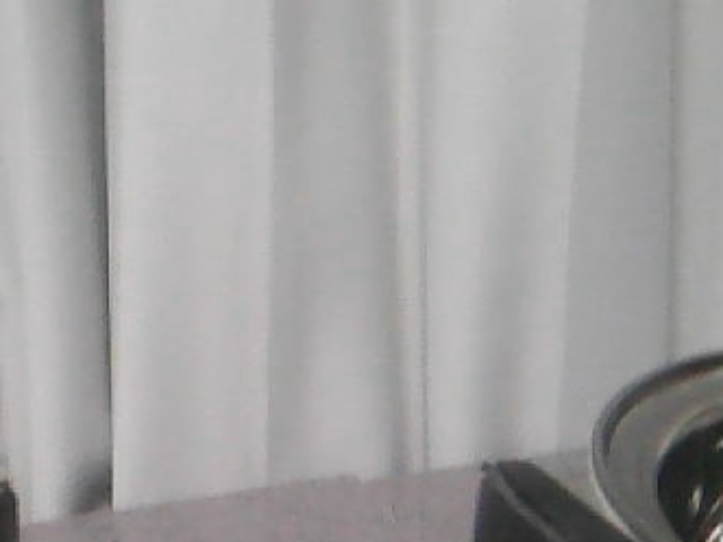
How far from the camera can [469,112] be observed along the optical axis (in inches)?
22.89

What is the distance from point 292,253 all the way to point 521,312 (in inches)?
5.42

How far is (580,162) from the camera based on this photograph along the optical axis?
1.949 ft

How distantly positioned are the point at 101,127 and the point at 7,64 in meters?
0.06

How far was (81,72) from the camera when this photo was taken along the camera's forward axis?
52.4cm

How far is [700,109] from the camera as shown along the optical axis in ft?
2.11

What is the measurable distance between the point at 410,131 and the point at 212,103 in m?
0.12

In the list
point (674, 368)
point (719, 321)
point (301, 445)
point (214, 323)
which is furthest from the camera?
point (719, 321)

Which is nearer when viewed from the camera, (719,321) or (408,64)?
(408,64)

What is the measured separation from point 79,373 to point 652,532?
1.184 ft

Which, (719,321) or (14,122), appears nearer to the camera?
(14,122)

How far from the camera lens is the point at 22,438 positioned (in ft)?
1.84

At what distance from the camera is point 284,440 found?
60.0 cm

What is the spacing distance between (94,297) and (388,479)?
19.7 centimetres

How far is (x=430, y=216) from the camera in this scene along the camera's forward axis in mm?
603

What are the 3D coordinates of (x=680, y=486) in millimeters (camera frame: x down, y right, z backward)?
(68, 99, -351)

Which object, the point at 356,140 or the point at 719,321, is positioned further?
the point at 719,321

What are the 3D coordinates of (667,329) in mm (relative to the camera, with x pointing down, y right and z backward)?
(35, 178, -657)

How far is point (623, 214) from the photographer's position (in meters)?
0.61

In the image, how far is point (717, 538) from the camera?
1.234ft

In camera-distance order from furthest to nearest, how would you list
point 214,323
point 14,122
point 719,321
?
point 719,321 > point 214,323 > point 14,122

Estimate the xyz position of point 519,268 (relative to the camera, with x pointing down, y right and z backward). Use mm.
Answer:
(-1, 86, -608)

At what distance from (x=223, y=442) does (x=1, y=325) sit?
0.447ft
